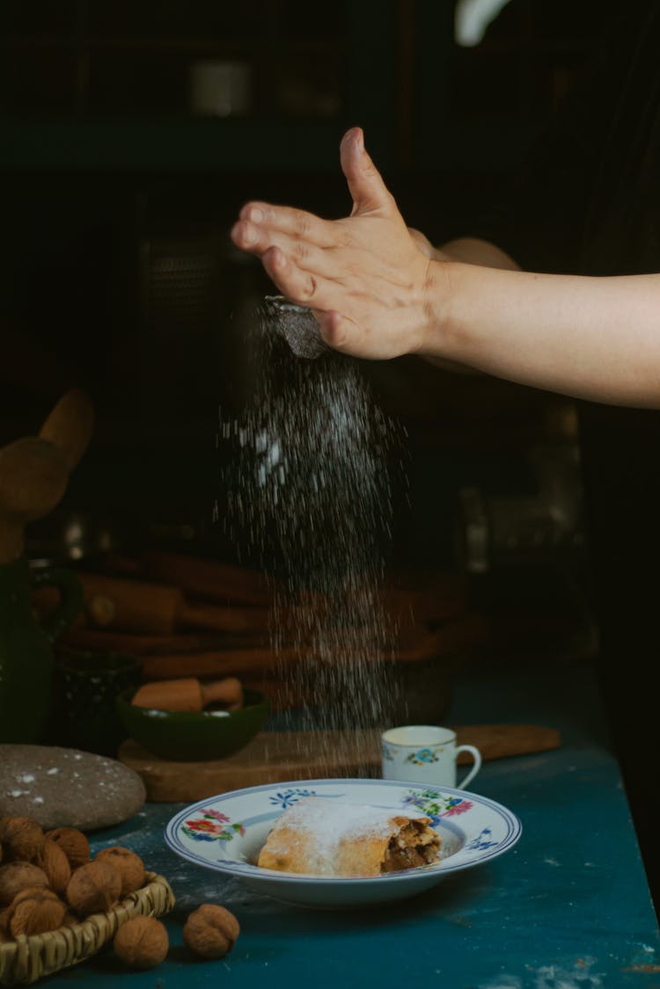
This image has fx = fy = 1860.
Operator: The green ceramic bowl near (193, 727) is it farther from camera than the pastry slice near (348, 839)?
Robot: yes
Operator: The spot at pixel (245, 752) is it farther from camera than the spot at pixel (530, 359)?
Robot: yes
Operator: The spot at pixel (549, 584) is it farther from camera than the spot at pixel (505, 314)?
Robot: yes
